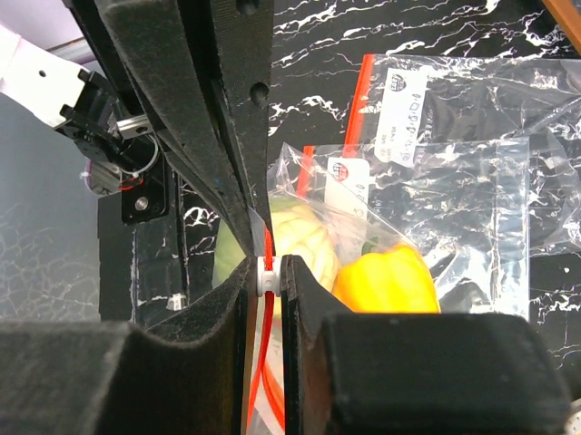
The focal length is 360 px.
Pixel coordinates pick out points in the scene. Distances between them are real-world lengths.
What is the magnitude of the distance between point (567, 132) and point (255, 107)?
41.9 centimetres

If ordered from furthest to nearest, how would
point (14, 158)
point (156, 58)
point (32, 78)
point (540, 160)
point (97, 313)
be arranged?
point (14, 158) → point (97, 313) → point (540, 160) → point (32, 78) → point (156, 58)

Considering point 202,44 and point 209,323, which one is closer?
point 209,323

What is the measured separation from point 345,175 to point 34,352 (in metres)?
0.424

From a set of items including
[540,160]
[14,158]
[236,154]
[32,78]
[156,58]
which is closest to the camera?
[156,58]

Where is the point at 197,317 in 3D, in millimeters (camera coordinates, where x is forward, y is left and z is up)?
(80, 21, -22)

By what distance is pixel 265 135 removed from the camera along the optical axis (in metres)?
0.148

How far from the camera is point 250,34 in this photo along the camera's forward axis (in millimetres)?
120

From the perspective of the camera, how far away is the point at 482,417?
2.9cm

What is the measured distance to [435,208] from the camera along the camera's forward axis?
1.329ft

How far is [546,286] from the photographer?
35.4 centimetres

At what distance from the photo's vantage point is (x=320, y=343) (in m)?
0.042

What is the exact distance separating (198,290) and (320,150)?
234 millimetres

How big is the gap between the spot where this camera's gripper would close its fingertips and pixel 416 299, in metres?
0.132

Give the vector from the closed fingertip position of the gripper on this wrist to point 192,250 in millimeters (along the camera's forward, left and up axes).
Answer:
(311, 118, -22)

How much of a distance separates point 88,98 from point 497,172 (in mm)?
463

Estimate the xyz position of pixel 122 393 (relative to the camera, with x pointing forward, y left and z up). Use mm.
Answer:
(30, 14, -15)

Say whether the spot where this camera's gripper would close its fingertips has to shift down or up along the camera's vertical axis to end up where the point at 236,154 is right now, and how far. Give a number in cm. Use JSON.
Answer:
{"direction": "up", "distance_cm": 4.4}

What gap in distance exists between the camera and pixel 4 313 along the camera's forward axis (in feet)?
1.638

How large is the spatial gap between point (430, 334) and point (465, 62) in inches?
20.46

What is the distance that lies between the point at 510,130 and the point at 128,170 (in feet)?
1.625

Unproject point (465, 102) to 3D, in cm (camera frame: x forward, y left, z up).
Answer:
(43.8, -21.5, 14.6)

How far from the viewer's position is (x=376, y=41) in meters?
0.501

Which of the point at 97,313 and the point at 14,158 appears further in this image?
the point at 14,158

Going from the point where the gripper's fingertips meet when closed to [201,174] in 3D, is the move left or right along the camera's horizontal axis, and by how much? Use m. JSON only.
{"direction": "left", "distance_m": 0.028}

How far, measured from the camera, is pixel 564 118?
404mm

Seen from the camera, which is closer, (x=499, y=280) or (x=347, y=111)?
(x=499, y=280)
